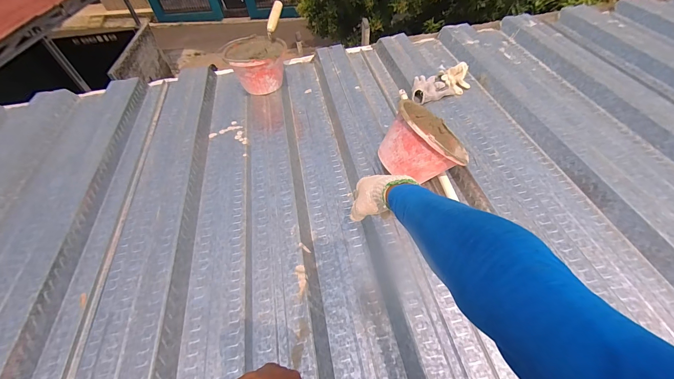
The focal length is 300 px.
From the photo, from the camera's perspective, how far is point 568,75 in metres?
1.19

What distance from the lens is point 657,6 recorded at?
1507mm

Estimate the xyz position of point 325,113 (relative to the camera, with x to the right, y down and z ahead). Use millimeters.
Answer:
(-46, -300, 1186)

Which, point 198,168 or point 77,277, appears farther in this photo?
point 198,168

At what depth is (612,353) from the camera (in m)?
0.16

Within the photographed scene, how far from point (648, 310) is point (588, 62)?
1.00m

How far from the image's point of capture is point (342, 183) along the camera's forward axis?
938 millimetres

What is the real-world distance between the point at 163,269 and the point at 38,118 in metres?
1.03

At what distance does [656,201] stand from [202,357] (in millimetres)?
1159

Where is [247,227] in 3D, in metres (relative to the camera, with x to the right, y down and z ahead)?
(-0.257, 0.109, 0.856)

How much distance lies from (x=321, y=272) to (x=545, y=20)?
174.7cm

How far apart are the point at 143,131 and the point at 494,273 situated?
132.5 cm

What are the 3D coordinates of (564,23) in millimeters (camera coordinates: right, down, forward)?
(1138, -828, 1494)

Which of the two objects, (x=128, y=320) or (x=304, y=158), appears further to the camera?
(x=304, y=158)

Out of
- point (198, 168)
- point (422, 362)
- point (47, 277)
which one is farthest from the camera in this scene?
point (198, 168)

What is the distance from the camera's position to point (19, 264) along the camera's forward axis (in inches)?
30.07

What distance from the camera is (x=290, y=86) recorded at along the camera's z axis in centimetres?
132.1

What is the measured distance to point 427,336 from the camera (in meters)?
0.60

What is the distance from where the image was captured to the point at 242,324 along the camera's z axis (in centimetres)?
69.0

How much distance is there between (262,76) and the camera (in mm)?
1149

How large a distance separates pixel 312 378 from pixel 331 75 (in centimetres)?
109.7

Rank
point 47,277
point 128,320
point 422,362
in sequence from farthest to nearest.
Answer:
point 47,277, point 128,320, point 422,362

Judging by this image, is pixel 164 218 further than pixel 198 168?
No
